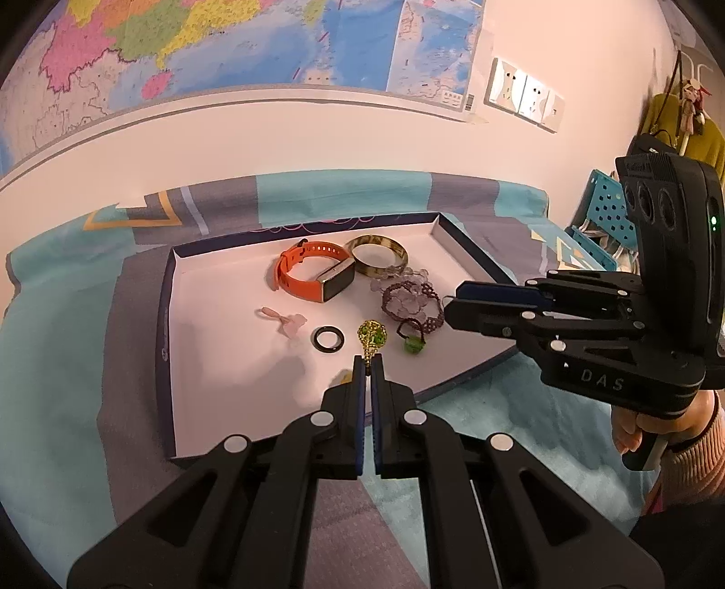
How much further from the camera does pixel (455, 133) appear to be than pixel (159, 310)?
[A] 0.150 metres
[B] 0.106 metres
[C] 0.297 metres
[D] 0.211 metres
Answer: D
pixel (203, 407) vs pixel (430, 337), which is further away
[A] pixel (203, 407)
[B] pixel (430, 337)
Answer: B
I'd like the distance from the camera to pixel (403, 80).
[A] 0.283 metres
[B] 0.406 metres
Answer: A
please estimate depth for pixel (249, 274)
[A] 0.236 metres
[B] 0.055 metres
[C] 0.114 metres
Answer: A
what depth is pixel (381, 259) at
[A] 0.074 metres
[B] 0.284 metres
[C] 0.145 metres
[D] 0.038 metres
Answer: B
